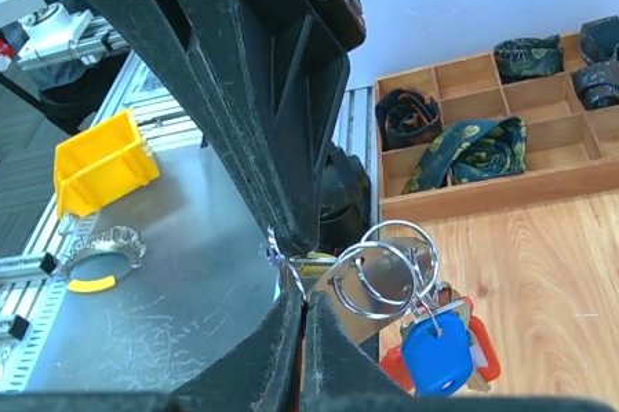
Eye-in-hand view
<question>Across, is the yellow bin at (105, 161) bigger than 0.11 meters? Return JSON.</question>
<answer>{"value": true}</answer>
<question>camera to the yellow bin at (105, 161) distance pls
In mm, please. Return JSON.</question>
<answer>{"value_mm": 834}</answer>
